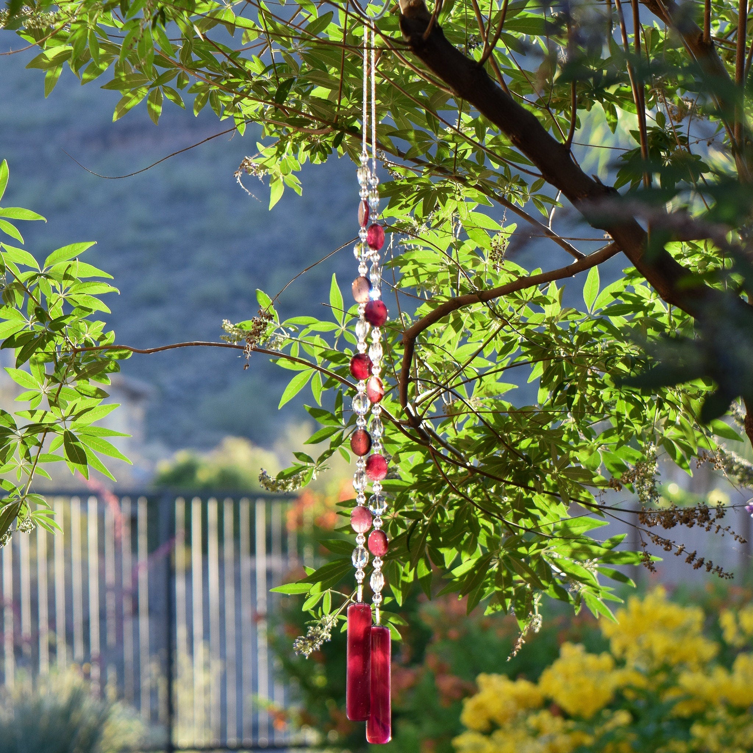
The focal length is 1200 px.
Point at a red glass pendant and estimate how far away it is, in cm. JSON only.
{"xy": [379, 688], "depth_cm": 79.0}
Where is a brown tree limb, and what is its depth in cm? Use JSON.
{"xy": [482, 299], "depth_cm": 83.7}
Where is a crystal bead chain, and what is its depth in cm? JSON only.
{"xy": [368, 351], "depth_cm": 86.1}
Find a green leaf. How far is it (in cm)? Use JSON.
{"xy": [67, 253], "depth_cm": 94.4}
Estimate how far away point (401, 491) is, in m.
0.952
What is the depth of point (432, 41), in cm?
74.7
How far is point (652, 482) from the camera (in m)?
0.899
